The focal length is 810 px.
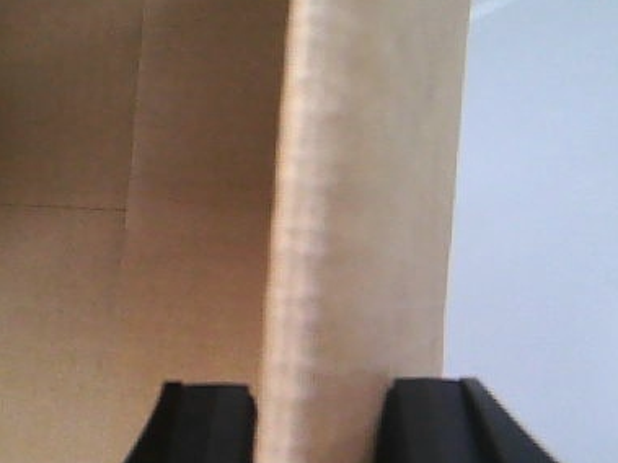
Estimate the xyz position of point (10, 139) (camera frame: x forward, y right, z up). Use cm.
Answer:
(36.8, -13.5, 4.2)

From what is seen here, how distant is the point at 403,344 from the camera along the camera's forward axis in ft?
0.40

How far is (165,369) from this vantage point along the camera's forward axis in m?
0.33

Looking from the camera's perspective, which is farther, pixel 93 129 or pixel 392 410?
pixel 93 129

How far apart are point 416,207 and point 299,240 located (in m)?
0.05

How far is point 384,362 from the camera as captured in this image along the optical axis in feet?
0.36

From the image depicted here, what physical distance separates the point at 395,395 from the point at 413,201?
36mm

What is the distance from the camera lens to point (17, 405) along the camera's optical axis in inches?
13.28

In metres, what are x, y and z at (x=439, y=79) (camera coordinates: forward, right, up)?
(0.150, 0.024, 0.029)

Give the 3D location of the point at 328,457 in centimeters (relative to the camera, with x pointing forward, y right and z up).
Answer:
(8.6, 0.2, -2.4)

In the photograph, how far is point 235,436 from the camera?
0.10m

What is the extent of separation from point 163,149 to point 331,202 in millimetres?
268

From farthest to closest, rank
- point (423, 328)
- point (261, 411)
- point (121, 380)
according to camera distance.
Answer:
point (121, 380)
point (423, 328)
point (261, 411)

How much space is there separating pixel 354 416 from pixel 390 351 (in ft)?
0.07

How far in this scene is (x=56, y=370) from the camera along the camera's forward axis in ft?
1.11

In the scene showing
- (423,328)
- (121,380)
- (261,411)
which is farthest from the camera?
(121,380)

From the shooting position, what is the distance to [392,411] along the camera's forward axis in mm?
102

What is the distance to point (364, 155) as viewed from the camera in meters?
0.09

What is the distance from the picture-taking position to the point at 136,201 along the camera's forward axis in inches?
13.70

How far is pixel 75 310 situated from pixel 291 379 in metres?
0.28

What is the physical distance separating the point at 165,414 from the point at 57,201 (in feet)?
0.90

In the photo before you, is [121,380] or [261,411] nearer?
[261,411]

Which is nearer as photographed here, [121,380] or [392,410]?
[392,410]
